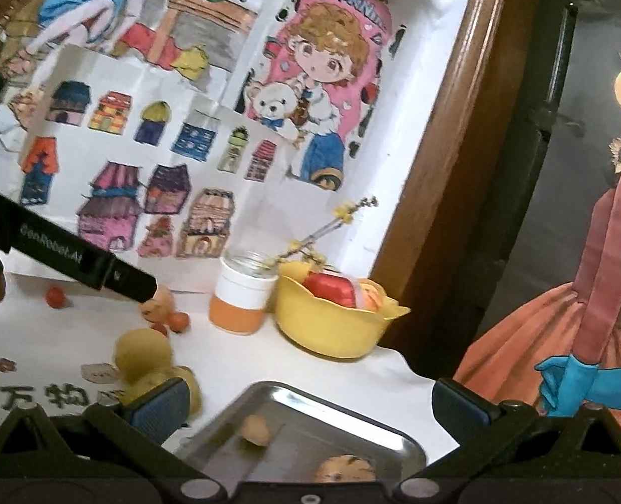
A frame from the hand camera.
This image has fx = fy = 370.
the point at 154,80 distance from lens (centimeters): 37.6
excess range of the point at 235,128 relative to the point at 376,469 (centimeters): 16.1
depth at the point at 557,428 (centimeters): 6.6
point-to-point distance the point at 154,80–the point at 403,94 (centimeters): 48.7
which nearer the point at 403,94 or the point at 315,5: point at 315,5
